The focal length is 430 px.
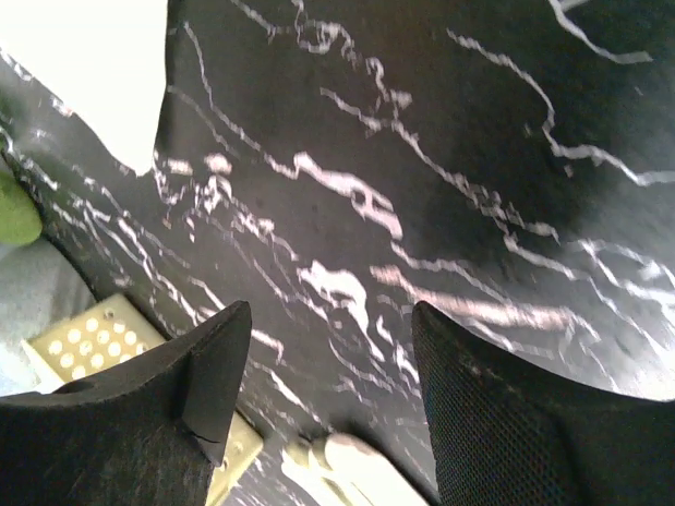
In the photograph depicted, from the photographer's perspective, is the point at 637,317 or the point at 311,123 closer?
the point at 637,317

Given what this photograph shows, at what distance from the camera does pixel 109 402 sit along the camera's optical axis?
6.3 cm

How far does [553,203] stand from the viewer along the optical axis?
0.388 ft

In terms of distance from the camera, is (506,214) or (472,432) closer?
(472,432)

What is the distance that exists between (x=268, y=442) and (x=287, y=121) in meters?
0.298

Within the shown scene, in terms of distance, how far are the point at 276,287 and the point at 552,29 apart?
169 mm

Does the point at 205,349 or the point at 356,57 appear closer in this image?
the point at 205,349

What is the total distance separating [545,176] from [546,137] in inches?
0.42

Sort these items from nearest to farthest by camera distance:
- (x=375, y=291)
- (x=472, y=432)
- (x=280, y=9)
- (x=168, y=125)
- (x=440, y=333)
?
(x=472, y=432), (x=440, y=333), (x=280, y=9), (x=375, y=291), (x=168, y=125)

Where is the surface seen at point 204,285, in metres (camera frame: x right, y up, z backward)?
(-0.087, -0.021, -0.280)

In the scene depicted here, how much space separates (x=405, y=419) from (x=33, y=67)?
278mm

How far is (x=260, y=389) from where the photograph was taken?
0.316 m

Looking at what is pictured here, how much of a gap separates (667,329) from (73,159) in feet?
1.142

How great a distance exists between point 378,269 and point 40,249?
0.416 m

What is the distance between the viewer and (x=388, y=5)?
117 millimetres

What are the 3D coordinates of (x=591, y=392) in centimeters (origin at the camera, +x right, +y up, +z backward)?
(4.4, -2.4, -7.4)

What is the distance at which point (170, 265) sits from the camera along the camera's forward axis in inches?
11.64

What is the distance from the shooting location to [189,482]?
88 mm

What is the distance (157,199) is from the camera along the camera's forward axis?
258 mm

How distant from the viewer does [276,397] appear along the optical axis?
1.002 ft

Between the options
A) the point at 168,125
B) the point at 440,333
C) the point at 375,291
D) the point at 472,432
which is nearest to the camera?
the point at 472,432

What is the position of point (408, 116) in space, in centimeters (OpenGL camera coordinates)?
(2.2, 4.2, -13.1)

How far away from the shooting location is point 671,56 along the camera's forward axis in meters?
0.088
